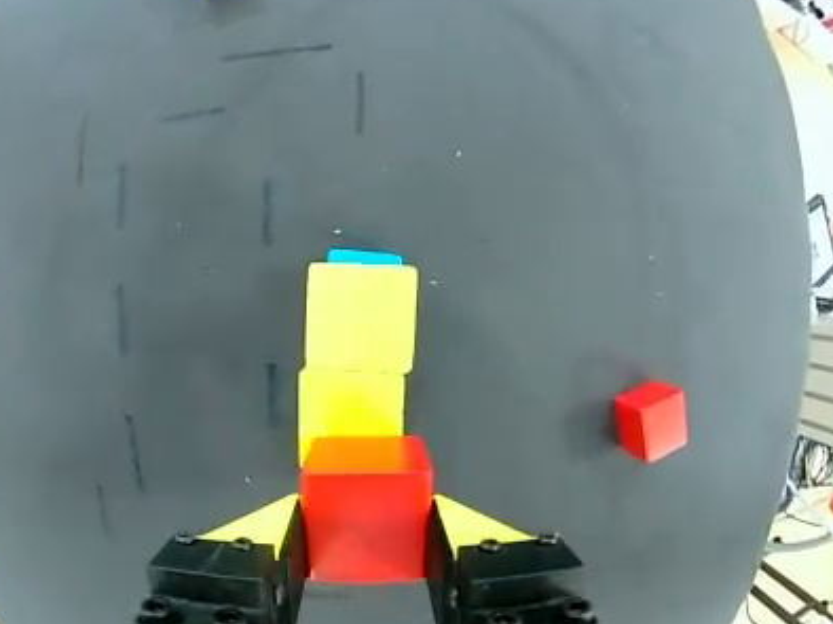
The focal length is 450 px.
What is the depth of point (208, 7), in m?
0.199
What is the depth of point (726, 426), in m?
0.213
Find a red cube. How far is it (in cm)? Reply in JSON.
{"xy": [366, 493], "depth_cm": 10.1}
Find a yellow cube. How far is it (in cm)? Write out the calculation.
Pixel: (360, 303)
Opposite edges: (305, 316), (415, 320)
Size in pixels = √((415 − 305)² + (320 − 316)²) = 110 px
True size ≈ 3.0 cm
Distance from the camera = focal length × true size / size in pixels = 450 × 3.0 / 110 = 12.3 cm
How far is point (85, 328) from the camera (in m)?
0.215
